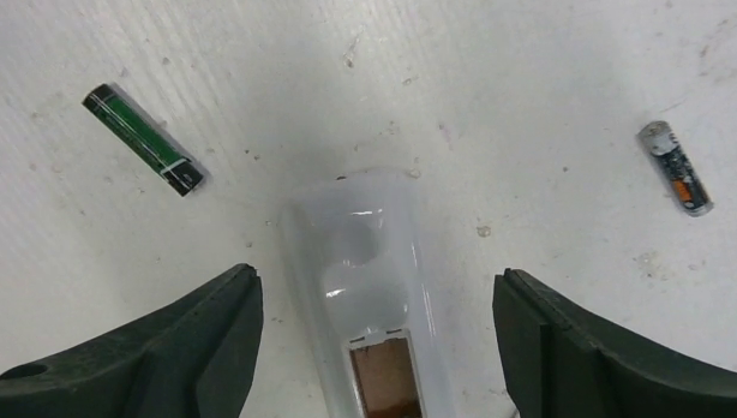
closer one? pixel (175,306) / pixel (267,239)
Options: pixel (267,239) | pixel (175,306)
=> pixel (175,306)
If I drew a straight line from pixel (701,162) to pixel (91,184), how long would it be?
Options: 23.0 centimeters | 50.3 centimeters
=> 23.0 centimeters
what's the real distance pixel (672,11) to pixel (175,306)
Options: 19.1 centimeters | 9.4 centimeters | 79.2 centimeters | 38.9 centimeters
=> 19.1 centimeters
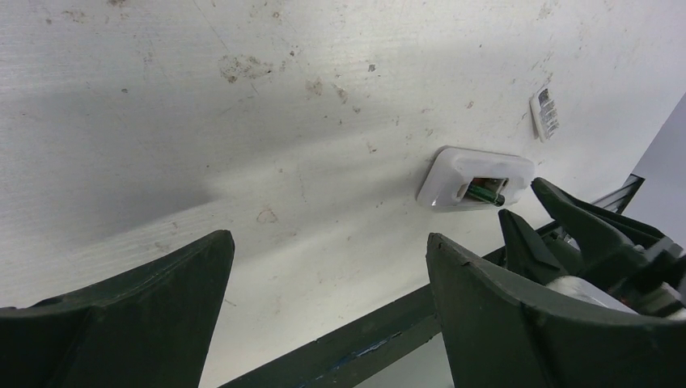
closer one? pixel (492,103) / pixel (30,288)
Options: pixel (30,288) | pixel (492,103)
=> pixel (30,288)
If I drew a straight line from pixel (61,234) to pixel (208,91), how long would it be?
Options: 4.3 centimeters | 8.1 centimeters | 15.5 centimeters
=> 8.1 centimeters
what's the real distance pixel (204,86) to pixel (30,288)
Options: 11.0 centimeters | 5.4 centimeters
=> 11.0 centimeters
